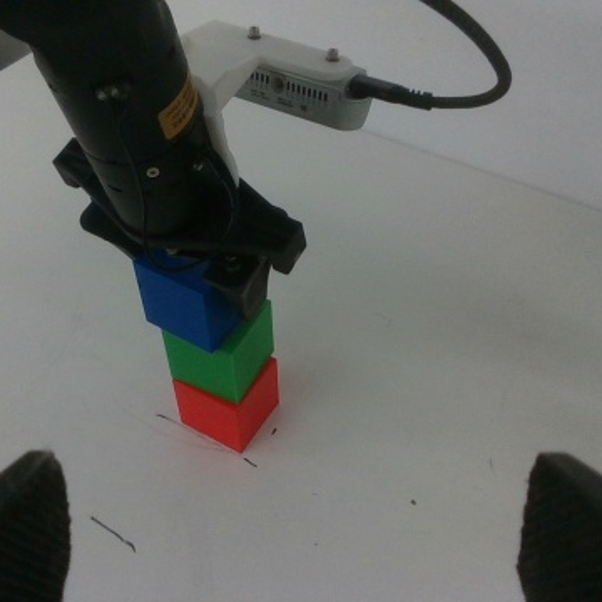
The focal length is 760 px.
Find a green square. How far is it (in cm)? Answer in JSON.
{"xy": [221, 370], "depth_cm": 45.7}
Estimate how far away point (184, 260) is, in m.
0.385
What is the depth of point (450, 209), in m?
0.672
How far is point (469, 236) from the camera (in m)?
0.649
